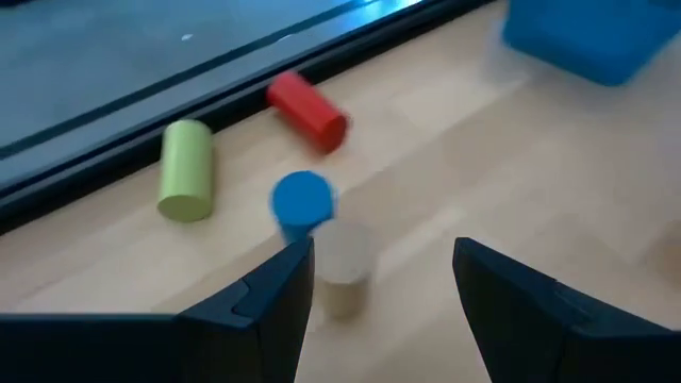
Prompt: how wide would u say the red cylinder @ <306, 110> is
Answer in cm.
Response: 3.1 centimeters

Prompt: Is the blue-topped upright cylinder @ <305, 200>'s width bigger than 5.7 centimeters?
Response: nope

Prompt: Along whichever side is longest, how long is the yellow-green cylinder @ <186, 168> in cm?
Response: 6.7 centimeters

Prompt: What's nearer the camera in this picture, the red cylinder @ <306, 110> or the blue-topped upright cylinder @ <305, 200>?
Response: the blue-topped upright cylinder

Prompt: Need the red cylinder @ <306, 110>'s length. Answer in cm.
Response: 6.7 centimeters

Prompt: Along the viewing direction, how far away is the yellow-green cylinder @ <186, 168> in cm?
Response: 20.6 centimeters

